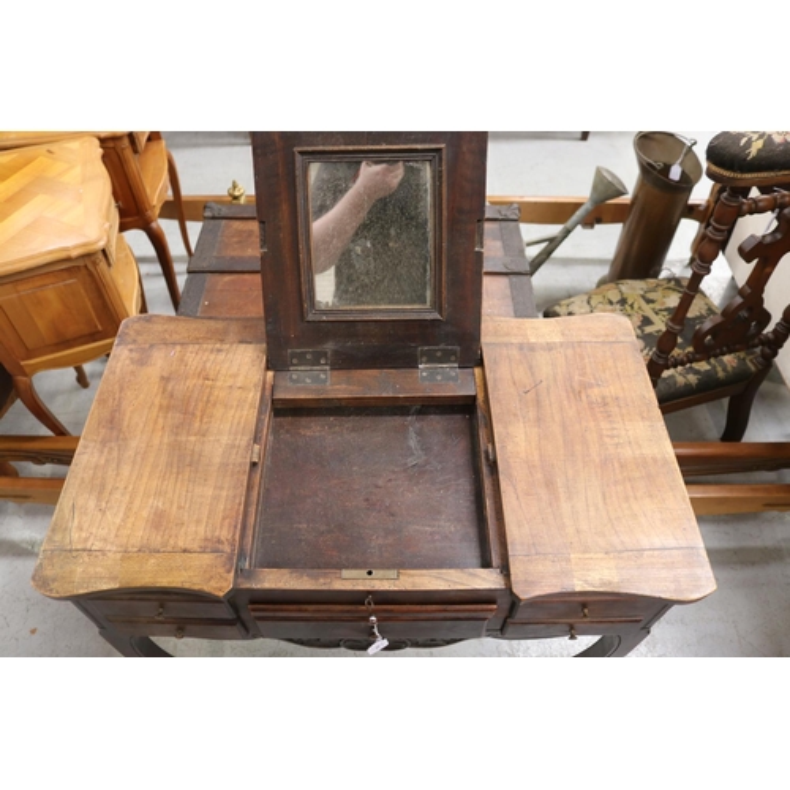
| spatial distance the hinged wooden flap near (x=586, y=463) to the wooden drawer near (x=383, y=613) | 32 cm |
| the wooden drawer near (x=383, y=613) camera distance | 121 cm |
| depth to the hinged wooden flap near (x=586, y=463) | 124 cm |
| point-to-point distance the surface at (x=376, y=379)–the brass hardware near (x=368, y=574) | 30 cm |
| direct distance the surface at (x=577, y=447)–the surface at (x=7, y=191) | 106 cm |
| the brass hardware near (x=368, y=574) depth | 116 cm |
